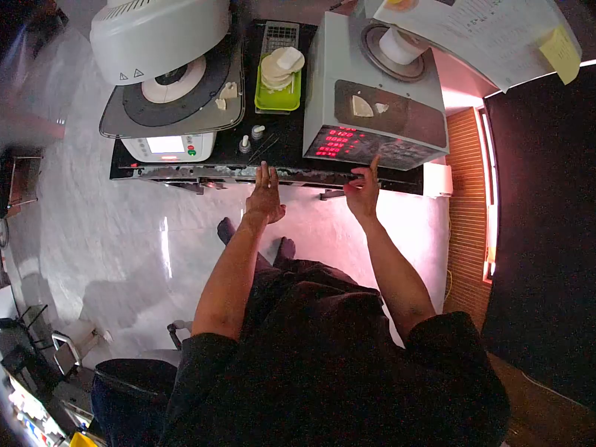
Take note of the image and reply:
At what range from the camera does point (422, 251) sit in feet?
4.947

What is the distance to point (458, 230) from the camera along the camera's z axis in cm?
142.2

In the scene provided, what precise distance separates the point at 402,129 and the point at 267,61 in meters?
0.333

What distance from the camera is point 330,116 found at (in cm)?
39.2

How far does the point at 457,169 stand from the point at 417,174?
3.678 ft

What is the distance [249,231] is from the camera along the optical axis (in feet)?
1.402

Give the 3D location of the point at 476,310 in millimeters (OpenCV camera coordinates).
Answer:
(1225, 589, 1127)

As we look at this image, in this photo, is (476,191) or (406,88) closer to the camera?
(406,88)

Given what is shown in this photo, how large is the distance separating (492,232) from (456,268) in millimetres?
418

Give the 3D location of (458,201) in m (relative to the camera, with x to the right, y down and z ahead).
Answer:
(1.218, -0.176, 1.424)

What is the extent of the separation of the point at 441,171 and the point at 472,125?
1.461 ft

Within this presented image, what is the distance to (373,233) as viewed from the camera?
1.601 feet

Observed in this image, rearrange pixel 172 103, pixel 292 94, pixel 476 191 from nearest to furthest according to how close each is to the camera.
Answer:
pixel 172 103
pixel 292 94
pixel 476 191

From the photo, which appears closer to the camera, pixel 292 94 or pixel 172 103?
pixel 172 103

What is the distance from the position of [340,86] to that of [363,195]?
252mm

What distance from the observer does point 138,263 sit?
1143mm

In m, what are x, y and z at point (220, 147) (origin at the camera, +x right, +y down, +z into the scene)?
(-0.211, -0.206, 0.569)

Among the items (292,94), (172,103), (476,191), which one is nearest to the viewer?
(172,103)

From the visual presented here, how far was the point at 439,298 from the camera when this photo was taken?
151.9 cm

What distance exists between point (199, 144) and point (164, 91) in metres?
0.160

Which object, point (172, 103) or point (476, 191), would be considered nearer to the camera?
point (172, 103)

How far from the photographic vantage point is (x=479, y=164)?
1.170 m

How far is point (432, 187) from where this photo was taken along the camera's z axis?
1416 millimetres
